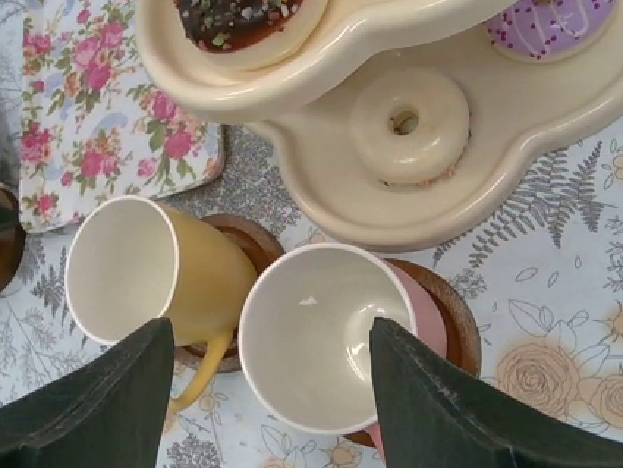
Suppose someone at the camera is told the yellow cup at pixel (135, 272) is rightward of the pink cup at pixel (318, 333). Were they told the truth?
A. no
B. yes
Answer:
A
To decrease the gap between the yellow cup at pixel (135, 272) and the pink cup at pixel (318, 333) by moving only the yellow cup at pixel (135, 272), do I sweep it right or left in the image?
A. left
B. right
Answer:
B
